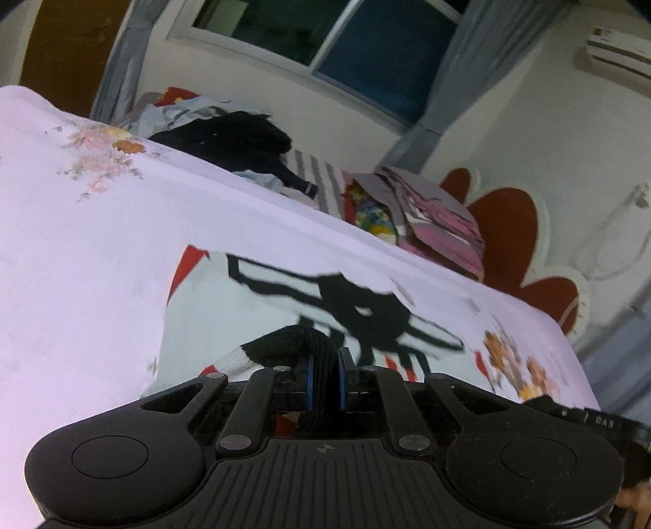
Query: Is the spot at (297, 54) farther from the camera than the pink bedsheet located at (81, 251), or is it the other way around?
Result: spot at (297, 54)
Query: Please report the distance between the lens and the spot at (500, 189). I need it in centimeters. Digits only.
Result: 146
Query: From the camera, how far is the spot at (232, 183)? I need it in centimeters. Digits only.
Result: 46
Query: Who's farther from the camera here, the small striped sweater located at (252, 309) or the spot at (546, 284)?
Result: spot at (546, 284)
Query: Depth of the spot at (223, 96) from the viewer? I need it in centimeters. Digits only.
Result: 141
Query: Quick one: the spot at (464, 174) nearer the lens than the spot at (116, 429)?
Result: nope
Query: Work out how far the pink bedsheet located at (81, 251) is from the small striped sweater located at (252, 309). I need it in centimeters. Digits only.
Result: 19
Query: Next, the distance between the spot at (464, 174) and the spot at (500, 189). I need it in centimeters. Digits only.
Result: 35
